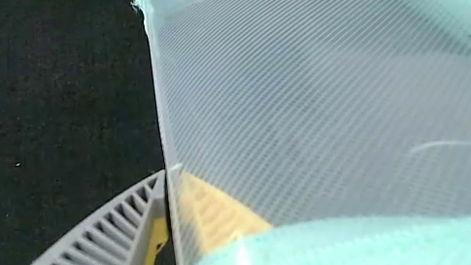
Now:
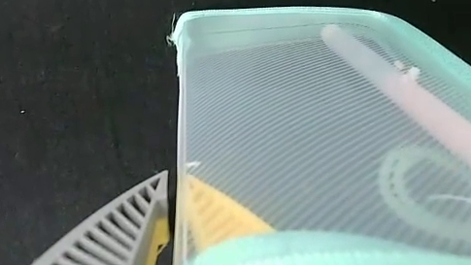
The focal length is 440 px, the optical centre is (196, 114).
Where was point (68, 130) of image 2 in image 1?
[63, 182]
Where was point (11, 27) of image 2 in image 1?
[12, 76]
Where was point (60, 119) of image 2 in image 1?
[55, 171]
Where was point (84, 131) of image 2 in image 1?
[81, 183]
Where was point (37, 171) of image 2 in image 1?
[26, 233]
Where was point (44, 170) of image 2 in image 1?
[33, 231]
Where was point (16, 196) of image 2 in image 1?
out of view
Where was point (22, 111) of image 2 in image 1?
[16, 163]
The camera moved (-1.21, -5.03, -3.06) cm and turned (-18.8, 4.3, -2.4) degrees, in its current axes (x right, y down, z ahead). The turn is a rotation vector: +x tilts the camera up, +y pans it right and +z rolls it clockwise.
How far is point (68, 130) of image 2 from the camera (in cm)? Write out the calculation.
In image 1: (63, 182)
Lens distortion: small
With the camera's turn undone = (63, 182) rotated by (18.8, -4.3, 2.4) degrees = (25, 30)
Shift in y = 30 - 130 = -100 px
Pixels from centre = 30 - 114 = -84 px
Depth = (focal length · move down - pixels from centre · move ahead) / shift = (440 · (-5.03) - (-84) · (-3.06)) / (-100) = (-2213.2 - 257.04) / (-100) = -2470.24 / (-100) = 24.7 cm
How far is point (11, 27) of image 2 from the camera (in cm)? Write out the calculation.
In image 1: (12, 76)
Lens distortion: small
With the camera's turn undone = (12, 76) rotated by (18.8, -4.3, 2.4) degrees = (-43, -94)
Shift in y = -94 - 27 = -121 px
Pixels from centre = -94 - 114 = -208 px
Depth = (focal length · move down - pixels from centre · move ahead) / shift = (440 · (-5.03) - (-208) · (-3.06)) / (-121) = (-2213.2 - 636.48) / (-121) = -2849.68 / (-121) = 23.6 cm
